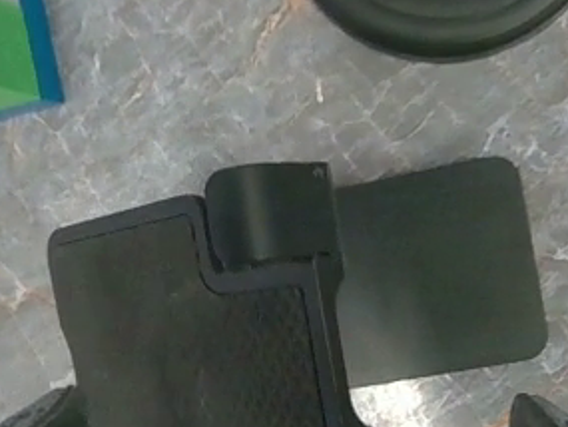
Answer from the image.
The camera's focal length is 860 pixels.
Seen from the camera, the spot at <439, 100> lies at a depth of 301 millimetres.
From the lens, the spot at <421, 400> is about 304 millimetres away.
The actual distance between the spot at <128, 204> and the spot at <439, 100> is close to 119 millimetres.
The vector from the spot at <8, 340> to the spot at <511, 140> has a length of 203 millimetres.
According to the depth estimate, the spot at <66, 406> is 136 millimetres from the camera.
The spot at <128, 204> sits 325 millimetres from the camera.
